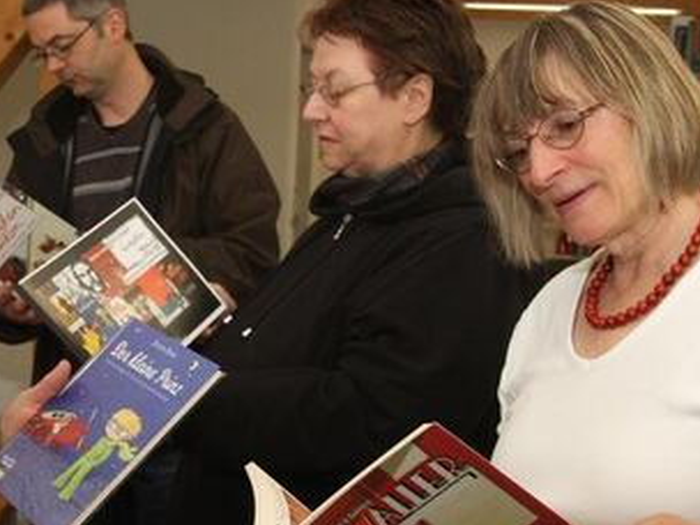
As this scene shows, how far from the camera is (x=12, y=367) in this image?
407cm

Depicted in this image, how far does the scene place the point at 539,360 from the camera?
4.77ft

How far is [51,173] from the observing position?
9.66 ft

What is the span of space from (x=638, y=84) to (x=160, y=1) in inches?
302

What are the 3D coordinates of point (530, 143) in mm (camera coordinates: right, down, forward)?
(200, -132, 1387)

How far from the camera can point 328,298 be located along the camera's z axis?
1863mm

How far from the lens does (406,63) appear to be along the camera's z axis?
74.8 inches

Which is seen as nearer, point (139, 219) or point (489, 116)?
point (489, 116)

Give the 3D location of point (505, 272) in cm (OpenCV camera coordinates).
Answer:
(22, 2, 180)

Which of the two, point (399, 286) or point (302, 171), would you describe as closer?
point (399, 286)

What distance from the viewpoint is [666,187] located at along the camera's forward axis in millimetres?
1339

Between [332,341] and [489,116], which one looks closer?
[489,116]

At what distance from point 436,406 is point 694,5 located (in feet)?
25.8

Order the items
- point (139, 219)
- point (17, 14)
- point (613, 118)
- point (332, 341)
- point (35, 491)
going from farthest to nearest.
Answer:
point (17, 14) > point (139, 219) > point (332, 341) > point (35, 491) > point (613, 118)

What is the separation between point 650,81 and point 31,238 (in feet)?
5.33

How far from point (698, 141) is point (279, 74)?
7479 millimetres

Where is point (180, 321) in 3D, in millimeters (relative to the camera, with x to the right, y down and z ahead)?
(-300, 104, 2146)

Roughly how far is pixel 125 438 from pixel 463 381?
0.49m

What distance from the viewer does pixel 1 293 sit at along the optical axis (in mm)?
2646

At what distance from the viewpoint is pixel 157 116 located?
2.90m

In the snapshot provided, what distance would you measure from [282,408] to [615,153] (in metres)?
0.65

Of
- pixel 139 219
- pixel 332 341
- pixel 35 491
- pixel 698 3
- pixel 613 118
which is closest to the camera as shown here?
pixel 613 118

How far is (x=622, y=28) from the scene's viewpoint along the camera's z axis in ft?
4.47
